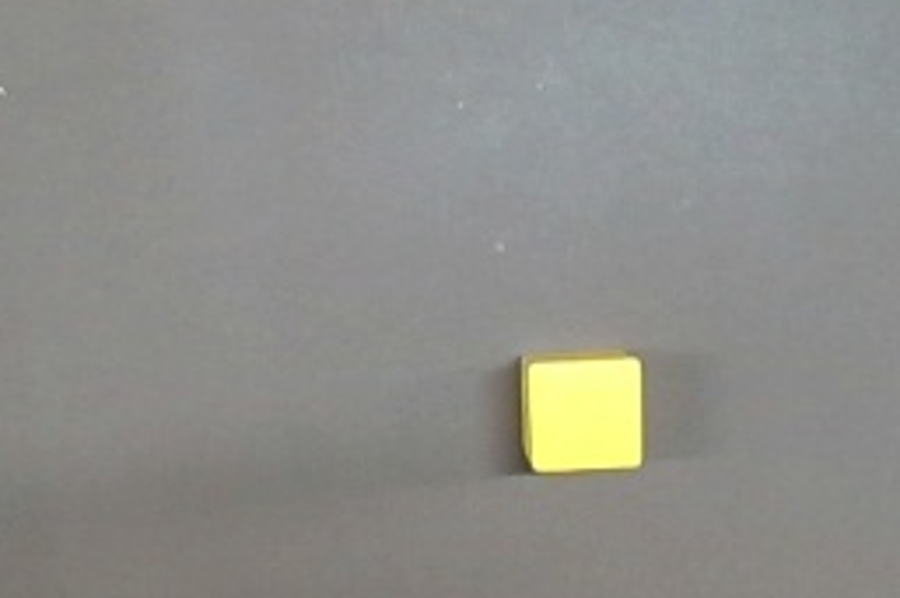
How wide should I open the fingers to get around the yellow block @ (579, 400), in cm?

5.3

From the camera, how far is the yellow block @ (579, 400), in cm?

60.9

